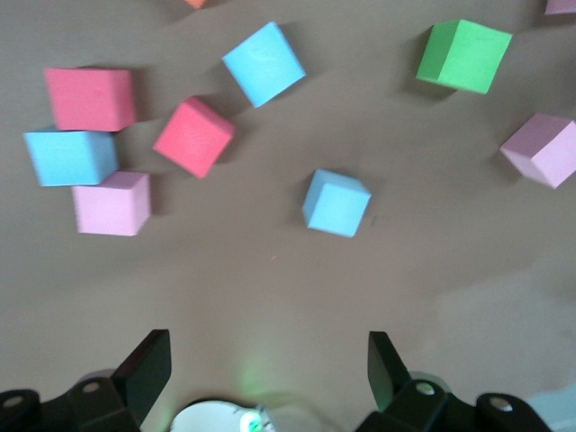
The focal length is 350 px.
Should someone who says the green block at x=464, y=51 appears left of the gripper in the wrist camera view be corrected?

yes

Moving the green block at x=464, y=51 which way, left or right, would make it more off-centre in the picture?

right

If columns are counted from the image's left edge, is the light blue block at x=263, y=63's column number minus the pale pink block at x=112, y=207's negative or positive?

positive

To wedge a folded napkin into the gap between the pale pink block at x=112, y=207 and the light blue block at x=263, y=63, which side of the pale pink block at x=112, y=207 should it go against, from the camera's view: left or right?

right

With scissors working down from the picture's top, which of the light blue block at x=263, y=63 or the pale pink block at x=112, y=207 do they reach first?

the light blue block

